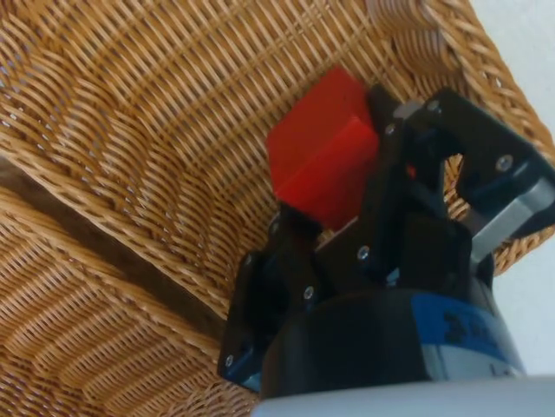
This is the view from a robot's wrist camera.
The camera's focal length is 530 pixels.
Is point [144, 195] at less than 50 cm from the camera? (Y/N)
Y
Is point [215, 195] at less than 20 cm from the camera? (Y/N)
N
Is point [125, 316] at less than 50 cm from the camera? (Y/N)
Y
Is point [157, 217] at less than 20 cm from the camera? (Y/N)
N
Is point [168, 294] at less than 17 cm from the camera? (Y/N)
N
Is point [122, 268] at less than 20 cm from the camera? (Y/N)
N
